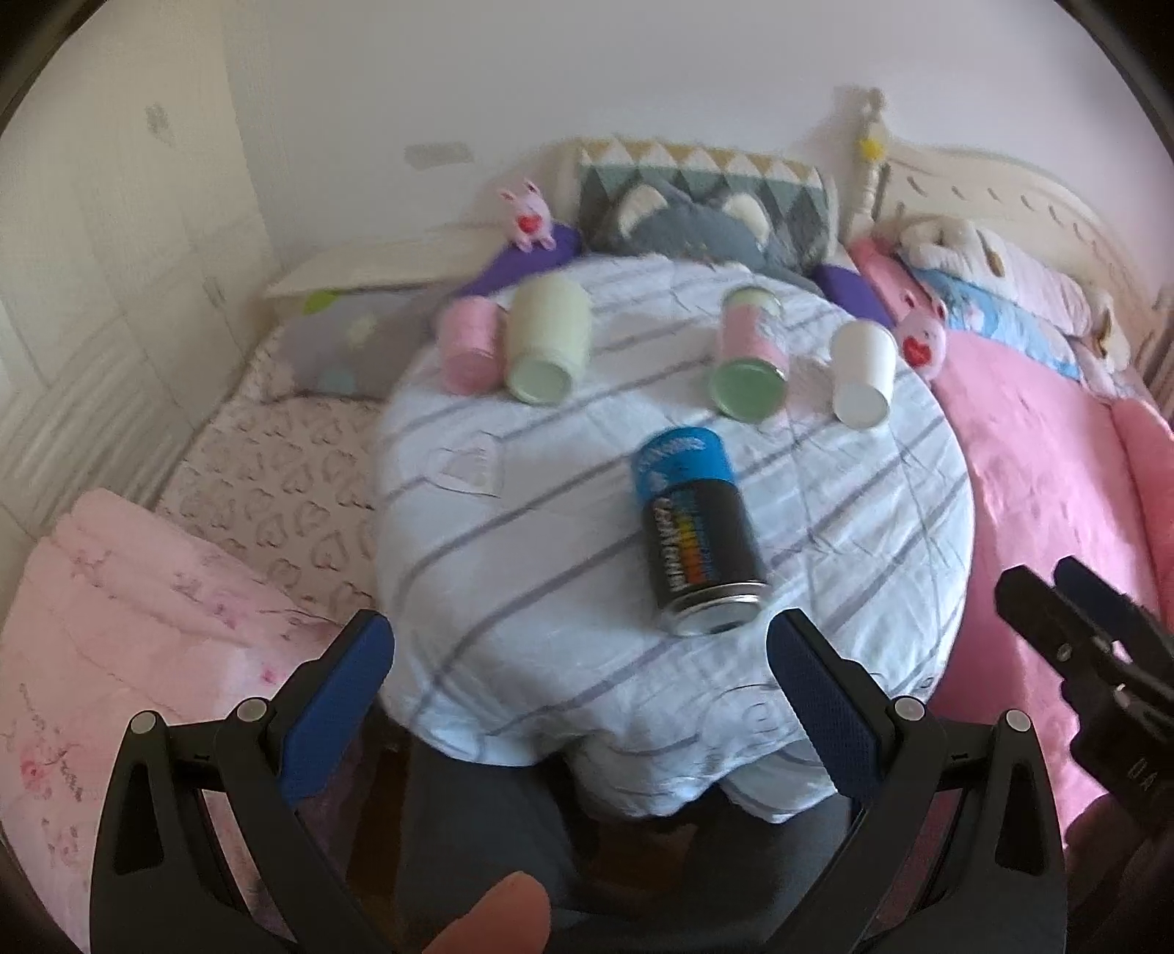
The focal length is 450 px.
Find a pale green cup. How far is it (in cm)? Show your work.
Pixel: (547, 341)
Edges: (502, 339), (591, 339)
Apparent span = 591 - 502 = 89 px
True span ≈ 7.4 cm
Depth = focal length · true span / apparent span = 450 · 7.4 / 89 = 37.4 cm
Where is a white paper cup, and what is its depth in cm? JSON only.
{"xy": [863, 374], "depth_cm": 31.9}
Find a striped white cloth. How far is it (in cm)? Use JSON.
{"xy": [514, 558], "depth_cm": 28.4}
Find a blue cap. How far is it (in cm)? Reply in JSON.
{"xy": [682, 458], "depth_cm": 25.5}
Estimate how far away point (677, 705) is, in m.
0.23
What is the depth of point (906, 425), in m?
0.35
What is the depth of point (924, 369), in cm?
58.1
